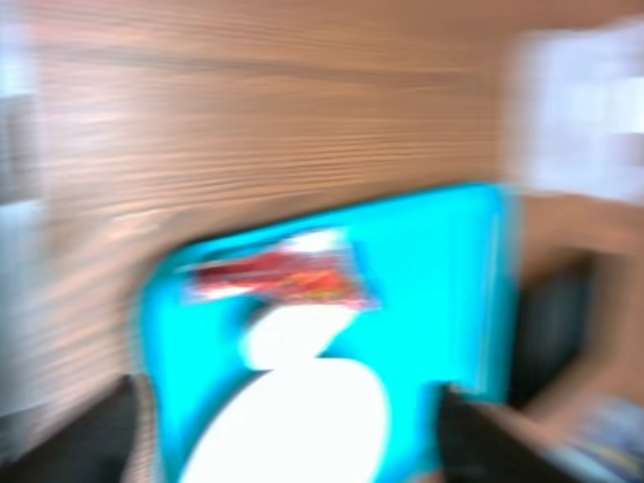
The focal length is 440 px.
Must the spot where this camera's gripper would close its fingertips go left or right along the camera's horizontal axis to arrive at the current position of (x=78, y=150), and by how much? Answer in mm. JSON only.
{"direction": "left", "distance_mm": 119}

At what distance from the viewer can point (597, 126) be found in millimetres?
650

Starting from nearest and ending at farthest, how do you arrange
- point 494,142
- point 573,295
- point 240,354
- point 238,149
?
1. point 238,149
2. point 240,354
3. point 494,142
4. point 573,295

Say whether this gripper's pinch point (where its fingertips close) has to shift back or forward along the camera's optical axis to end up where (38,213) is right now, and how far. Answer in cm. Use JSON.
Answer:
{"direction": "forward", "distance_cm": 11.6}

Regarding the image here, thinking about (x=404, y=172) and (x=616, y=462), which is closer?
(x=404, y=172)

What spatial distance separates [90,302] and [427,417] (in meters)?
0.40

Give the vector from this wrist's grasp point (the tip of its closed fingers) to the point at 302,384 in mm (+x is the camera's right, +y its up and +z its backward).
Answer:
(-7, -73, -232)

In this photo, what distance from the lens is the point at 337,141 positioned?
0.34 metres

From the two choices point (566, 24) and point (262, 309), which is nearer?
point (262, 309)

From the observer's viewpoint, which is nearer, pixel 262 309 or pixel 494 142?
pixel 262 309

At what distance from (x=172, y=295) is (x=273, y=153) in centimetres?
11.7

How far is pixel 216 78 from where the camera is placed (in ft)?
0.86

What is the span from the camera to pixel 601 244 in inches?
31.30

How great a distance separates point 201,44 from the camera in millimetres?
253

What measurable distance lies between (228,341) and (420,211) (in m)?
0.23

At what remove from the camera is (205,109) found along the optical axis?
26.2cm

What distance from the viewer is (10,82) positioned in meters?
0.19

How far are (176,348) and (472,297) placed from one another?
0.37 metres

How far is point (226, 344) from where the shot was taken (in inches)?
11.70

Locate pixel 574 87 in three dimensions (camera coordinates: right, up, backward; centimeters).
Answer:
(31.8, 19.4, -57.2)

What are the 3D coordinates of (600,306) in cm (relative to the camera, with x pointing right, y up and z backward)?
(46.2, -10.9, -75.7)

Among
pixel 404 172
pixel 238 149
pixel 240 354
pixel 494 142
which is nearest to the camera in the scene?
pixel 238 149

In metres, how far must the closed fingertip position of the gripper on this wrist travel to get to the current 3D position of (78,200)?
0.18

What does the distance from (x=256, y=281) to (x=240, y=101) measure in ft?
0.38

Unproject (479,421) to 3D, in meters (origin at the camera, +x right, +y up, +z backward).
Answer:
(0.029, -0.034, -0.084)

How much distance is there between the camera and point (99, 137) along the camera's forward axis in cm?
22.4

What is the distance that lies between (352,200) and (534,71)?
0.31 meters
